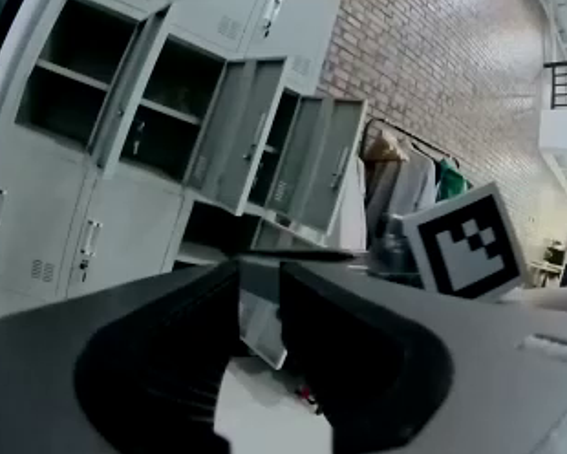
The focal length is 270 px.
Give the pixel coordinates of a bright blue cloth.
Bright blue cloth not visible.
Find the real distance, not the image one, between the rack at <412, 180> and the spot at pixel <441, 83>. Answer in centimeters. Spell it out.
One hundred twenty-five centimetres.
